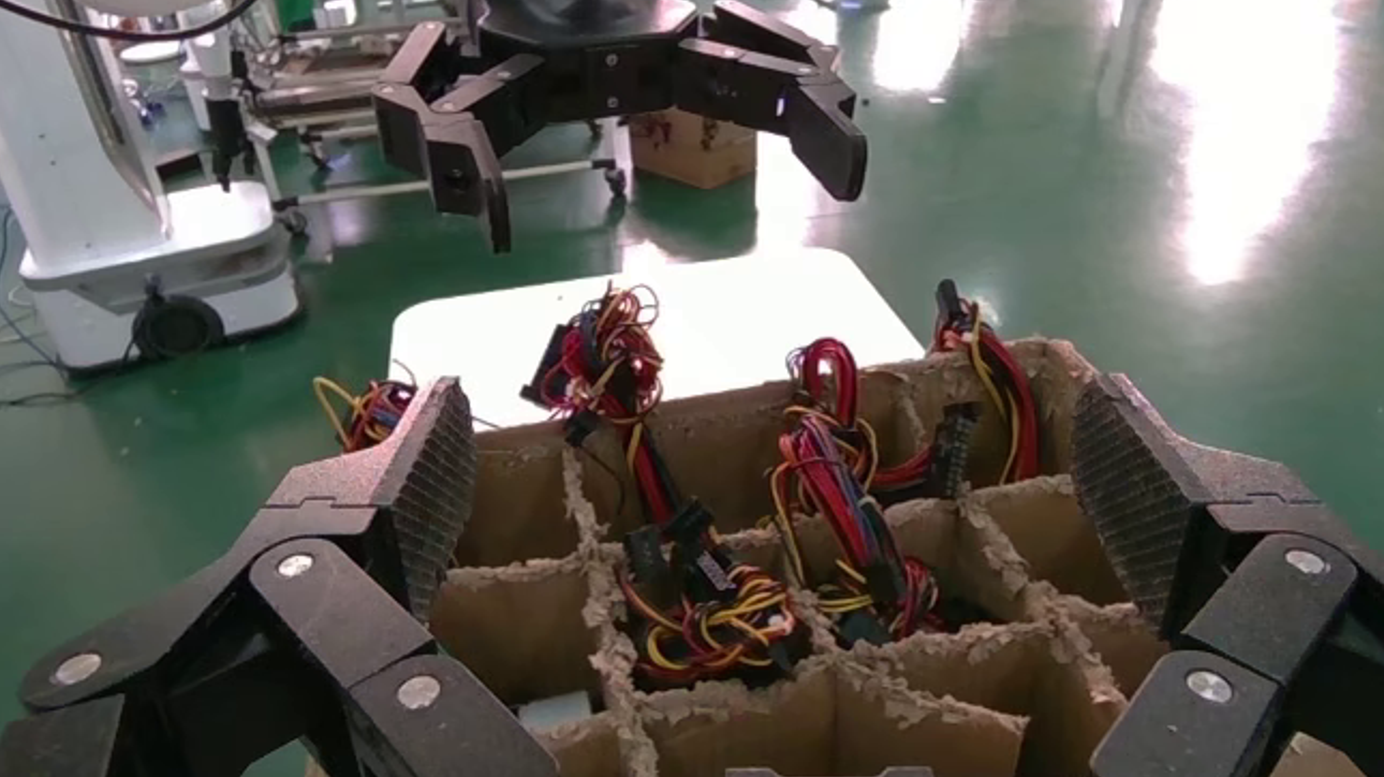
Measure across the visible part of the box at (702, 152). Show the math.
Real size ≈ 46.3 cm
Opposite edges: (632, 135), (753, 165)
Apparent size = √((753 − 632)² + (165 − 135)²) = 125 px
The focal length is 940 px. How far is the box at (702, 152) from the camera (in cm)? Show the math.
Depth = focal length × real size ÷ apparent size = 940 × 46.3 ÷ 125 = 348.2 cm
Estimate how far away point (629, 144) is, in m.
3.550
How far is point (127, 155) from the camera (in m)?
2.300
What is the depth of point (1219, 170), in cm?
339.6
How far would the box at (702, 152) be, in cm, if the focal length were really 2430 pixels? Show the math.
Depth = focal length × real size ÷ apparent size = 2430 × 46.3 ÷ 125 = 900.1 cm
